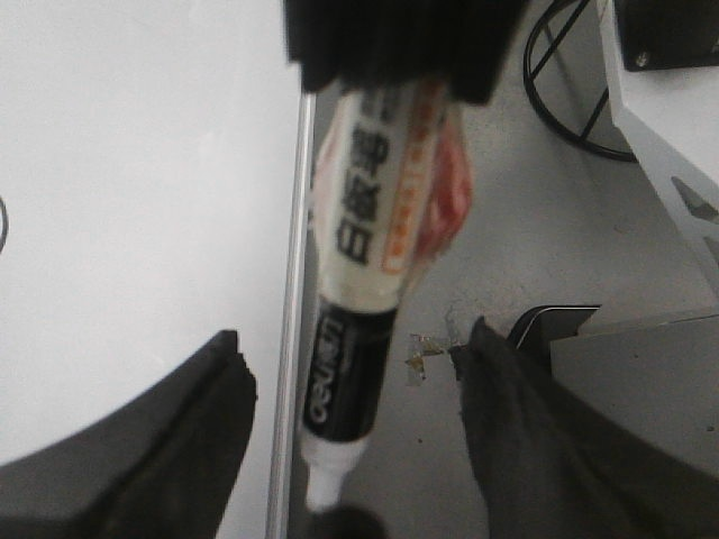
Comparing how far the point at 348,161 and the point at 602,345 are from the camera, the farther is the point at 602,345.
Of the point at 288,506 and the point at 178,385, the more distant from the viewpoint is the point at 288,506.
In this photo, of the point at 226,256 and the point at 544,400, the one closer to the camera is the point at 544,400.
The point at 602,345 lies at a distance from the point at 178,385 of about 71.5 centimeters.
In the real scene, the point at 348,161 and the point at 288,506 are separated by 36.2 centimeters, point to point.
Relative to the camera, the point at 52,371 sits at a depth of 28.7 centimeters.
